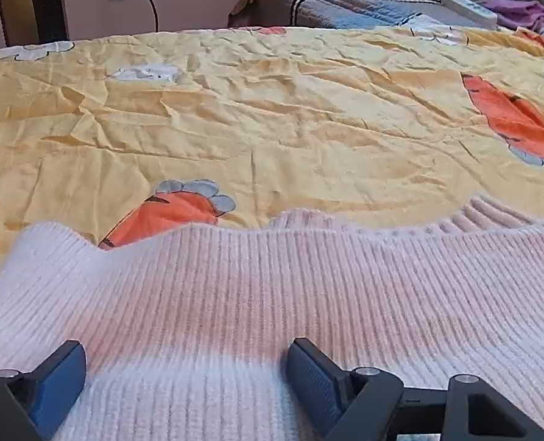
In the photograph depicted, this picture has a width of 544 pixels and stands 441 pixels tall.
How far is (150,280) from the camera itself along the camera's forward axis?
0.163m

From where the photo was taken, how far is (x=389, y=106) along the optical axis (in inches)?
15.01

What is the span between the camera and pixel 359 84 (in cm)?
41.1

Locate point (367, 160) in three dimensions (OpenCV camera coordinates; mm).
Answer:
(65, -40, 302)

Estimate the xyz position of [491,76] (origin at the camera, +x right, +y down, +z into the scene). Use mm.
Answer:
(282, -179, 507)

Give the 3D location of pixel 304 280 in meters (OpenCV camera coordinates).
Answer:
(0.013, 0.022, 0.171)

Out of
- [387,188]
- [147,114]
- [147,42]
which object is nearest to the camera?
[387,188]

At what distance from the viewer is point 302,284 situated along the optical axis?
169mm

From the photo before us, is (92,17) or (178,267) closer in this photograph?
(178,267)

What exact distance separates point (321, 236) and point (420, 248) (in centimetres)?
4.8

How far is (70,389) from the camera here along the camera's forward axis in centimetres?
10.9

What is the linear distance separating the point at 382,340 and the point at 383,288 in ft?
0.090

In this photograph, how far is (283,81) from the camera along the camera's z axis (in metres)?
0.394

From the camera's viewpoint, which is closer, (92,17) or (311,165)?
(311,165)

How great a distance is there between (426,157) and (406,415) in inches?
9.93

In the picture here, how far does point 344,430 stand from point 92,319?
10.2 centimetres

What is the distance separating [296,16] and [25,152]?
85.3 cm

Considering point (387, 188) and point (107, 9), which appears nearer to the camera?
point (387, 188)

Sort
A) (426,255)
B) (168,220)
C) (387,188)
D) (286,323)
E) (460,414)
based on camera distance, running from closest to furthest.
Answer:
(460,414) → (286,323) → (426,255) → (168,220) → (387,188)

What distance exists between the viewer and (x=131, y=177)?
0.868 ft

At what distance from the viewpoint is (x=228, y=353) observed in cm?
14.3

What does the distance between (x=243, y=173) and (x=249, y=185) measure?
1.3 cm

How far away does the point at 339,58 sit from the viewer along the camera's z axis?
1.545ft
